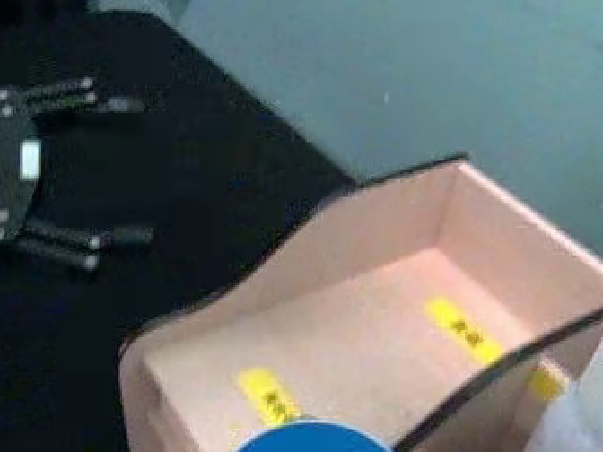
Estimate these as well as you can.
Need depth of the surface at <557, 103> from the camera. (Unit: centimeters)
Depth: 41.3 centimeters.

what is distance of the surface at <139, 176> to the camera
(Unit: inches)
Approximately 22.2 inches.

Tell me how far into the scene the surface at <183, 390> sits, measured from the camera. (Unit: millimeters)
Roughly 294 millimeters.

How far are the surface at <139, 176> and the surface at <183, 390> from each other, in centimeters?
Straight line: 30.1 centimeters.

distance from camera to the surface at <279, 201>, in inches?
That's 21.9 inches.

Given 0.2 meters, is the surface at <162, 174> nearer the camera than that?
Nope

